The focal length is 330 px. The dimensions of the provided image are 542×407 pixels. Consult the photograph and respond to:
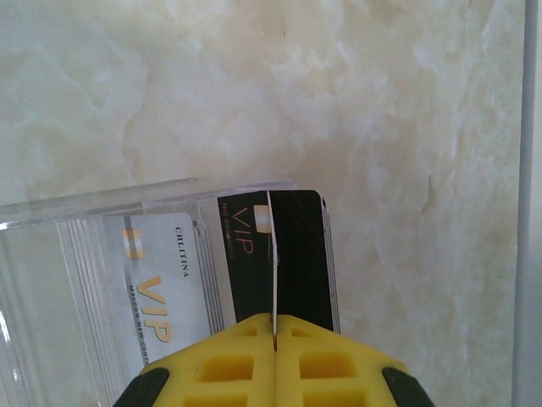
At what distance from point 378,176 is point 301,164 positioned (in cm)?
6.0

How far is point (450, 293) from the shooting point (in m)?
0.266

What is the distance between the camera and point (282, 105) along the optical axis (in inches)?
7.33

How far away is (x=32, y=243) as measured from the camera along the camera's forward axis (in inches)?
5.54

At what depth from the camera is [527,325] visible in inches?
13.04

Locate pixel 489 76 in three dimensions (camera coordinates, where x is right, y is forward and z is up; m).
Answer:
(0.172, 0.260, 0.103)

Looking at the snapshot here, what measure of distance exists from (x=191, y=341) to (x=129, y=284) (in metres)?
0.032

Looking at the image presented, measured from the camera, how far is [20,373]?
144 mm

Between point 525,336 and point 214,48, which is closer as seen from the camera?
point 214,48

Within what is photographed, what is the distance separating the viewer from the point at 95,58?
0.476 feet

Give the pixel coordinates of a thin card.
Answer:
[271, 254]

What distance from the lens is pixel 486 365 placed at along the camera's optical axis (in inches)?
11.72

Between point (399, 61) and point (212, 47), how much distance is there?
0.419ft

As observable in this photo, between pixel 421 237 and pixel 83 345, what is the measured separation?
22.2 centimetres

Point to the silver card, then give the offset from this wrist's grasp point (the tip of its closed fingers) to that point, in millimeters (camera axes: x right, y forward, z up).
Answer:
[162,279], offset (-40, 26, 9)

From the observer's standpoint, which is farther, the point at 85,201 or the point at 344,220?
the point at 344,220

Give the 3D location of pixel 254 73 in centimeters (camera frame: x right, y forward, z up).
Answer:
(-0.9, 17.7, 7.1)

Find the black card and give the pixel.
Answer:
[301,254]

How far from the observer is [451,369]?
27.6cm

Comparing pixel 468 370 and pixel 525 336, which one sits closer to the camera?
pixel 468 370
